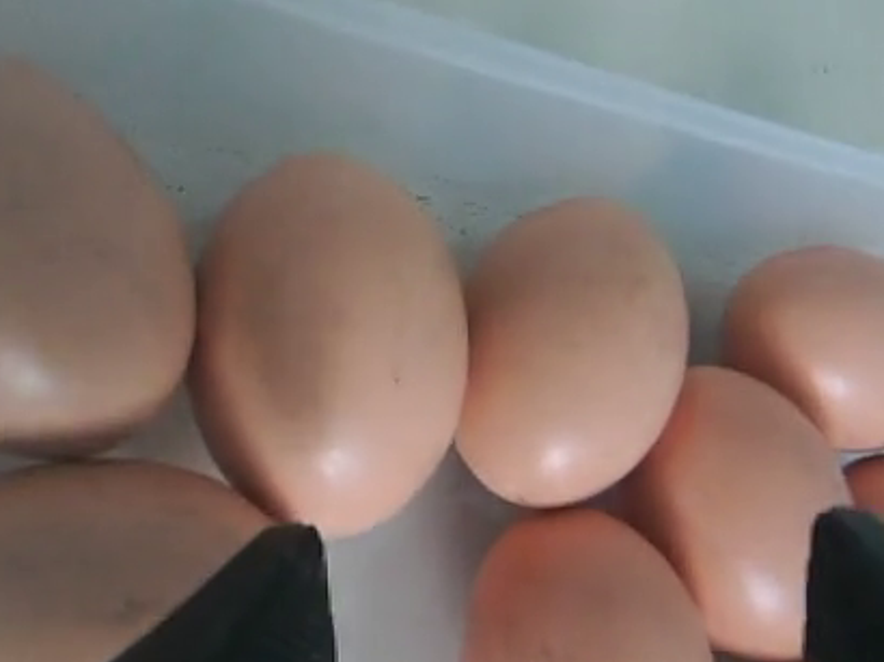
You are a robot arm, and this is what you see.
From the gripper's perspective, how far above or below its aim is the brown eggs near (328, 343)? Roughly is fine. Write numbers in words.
Up seventeen millimetres

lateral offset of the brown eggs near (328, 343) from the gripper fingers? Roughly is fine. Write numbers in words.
Left thirty-two millimetres

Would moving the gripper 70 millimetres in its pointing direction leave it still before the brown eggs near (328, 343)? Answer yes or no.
No

